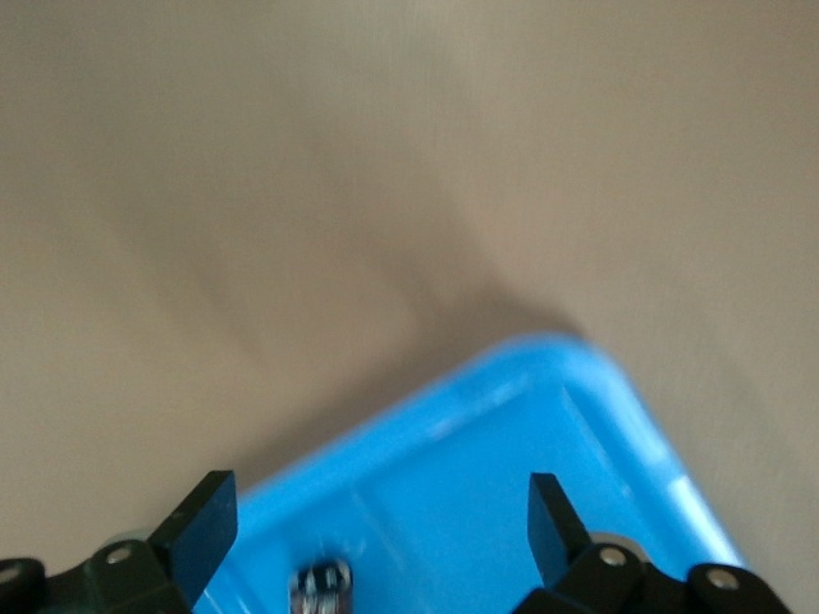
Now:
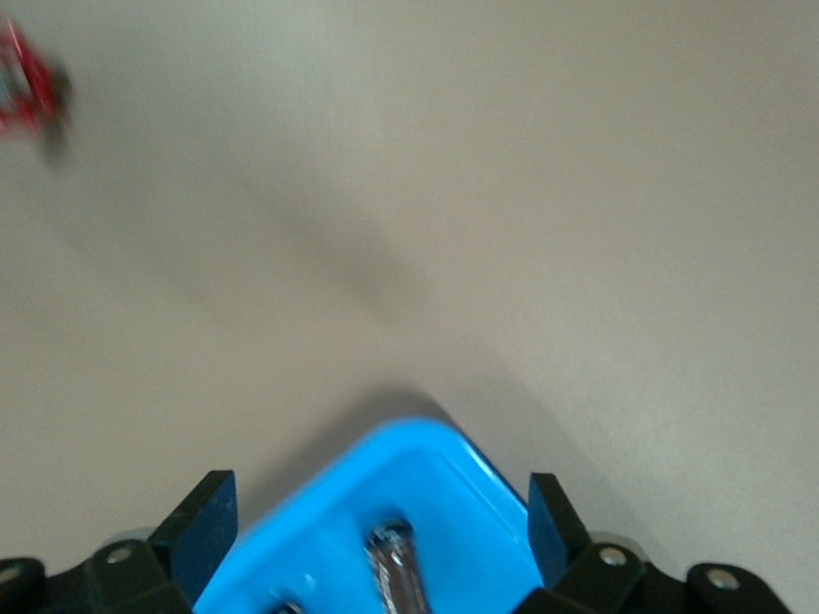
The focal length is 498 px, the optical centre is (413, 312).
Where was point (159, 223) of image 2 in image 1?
[270, 63]
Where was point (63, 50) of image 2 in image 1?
out of view
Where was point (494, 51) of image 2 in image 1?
out of view
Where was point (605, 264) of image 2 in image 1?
out of view
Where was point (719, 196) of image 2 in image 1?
out of view
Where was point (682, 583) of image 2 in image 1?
on the gripper
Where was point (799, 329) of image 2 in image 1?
out of view
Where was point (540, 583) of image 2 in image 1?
on the gripper
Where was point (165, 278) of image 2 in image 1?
[266, 136]
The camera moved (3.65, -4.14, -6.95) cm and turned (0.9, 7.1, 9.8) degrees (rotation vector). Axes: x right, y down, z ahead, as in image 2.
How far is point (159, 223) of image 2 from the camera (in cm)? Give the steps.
Same point in image 1: (270, 63)
Lens distortion: small
Without the rotation = (270, 63) rotated by (-0.9, -7.1, -9.8) degrees = (160, 95)
Parallax in y = 95 - 223 = -128 px
Pixels from centre = 95 - 312 = -217 px
Depth = (focal length · move down - pixels from centre · move ahead) / parallax = (498 · (-4.14) - (-217) · (-6.95)) / (-128) = (-2061.72 - 1508.15) / (-128) = -3569.87 / (-128) = 27.9 cm
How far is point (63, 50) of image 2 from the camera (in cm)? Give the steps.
Same point in image 1: out of view, so can't triangulate
Estimated depth ≈ 26.4 cm
